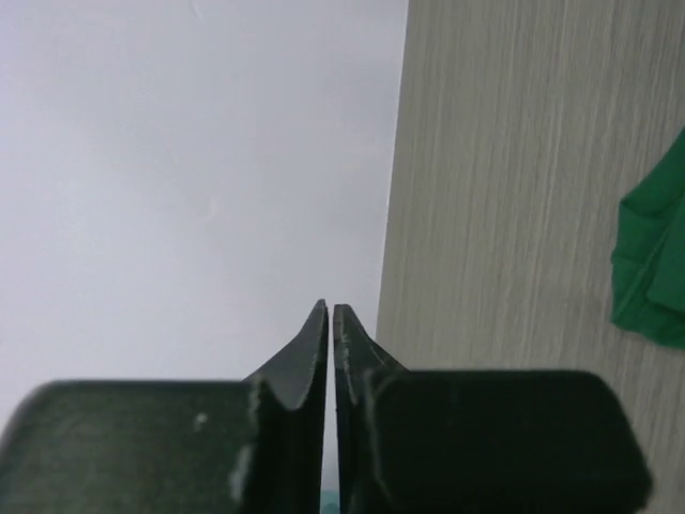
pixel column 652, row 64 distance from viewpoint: 22.4 cm
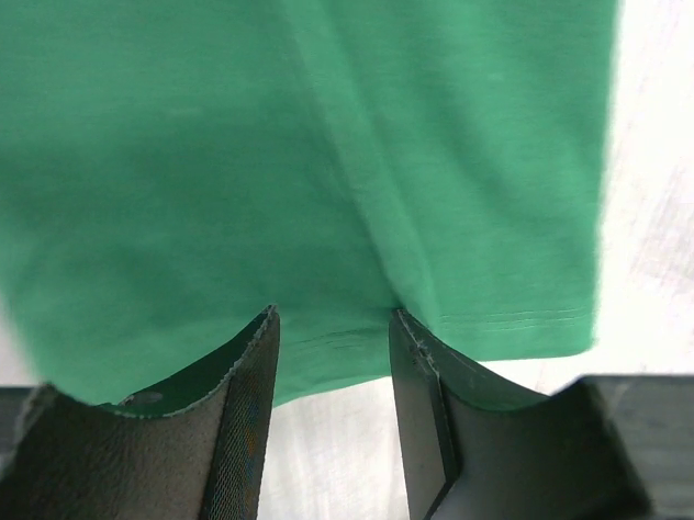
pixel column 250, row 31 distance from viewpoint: 11.0 cm
